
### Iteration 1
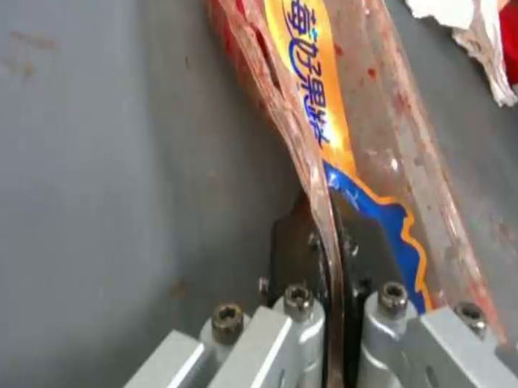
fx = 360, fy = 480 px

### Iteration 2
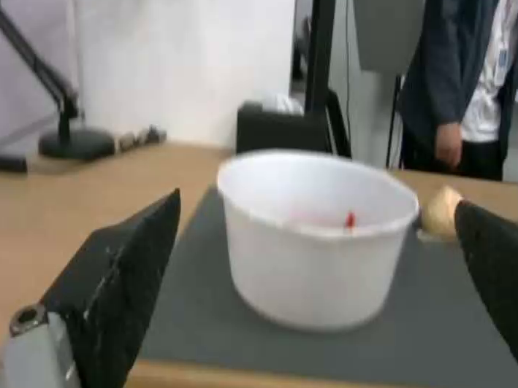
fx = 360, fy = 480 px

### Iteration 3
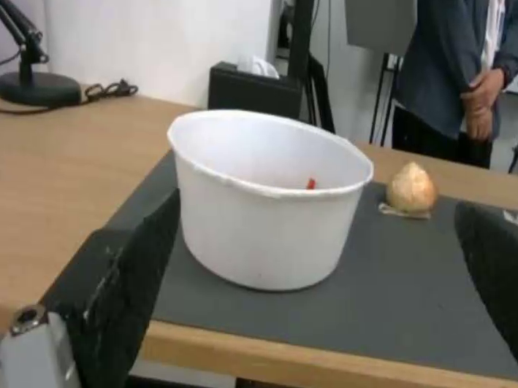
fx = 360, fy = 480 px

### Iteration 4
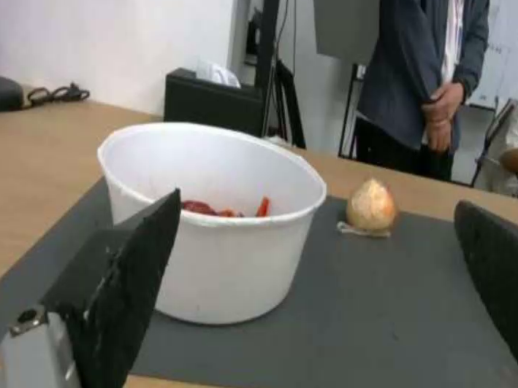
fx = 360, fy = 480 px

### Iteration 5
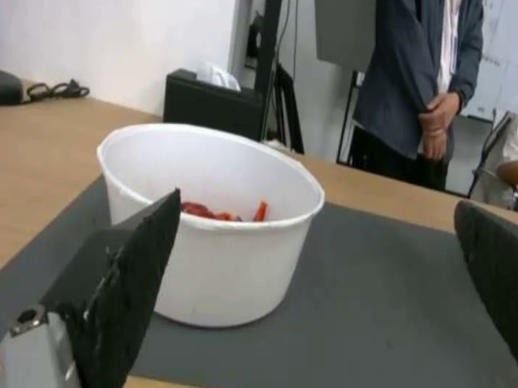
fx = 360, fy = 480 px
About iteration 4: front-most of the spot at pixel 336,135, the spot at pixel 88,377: The spot at pixel 88,377.
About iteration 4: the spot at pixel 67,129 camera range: 0.69 m.
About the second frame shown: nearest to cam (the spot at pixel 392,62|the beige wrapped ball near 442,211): The beige wrapped ball near 442,211.
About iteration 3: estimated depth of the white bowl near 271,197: 0.30 m.
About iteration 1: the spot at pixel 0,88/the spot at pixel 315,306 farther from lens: The spot at pixel 0,88.
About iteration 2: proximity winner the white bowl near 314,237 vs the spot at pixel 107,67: The white bowl near 314,237.
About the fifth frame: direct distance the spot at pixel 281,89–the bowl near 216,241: 2.52 m.
